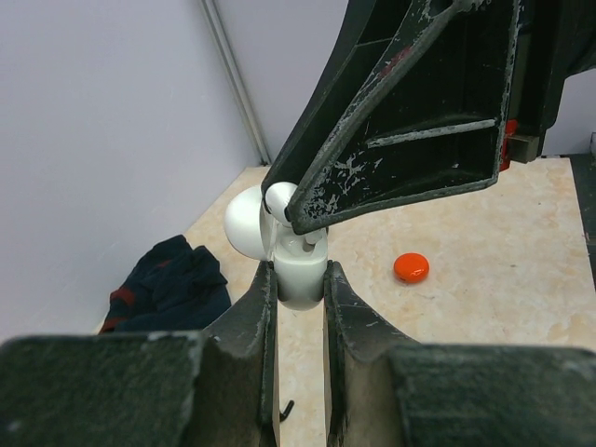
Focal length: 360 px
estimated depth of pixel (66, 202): 56.8 centimetres.
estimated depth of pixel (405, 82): 11.4 centimetres.
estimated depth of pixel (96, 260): 61.7 centimetres.
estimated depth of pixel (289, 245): 12.8 centimetres.
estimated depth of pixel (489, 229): 55.2 centimetres.
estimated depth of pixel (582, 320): 40.2 centimetres.
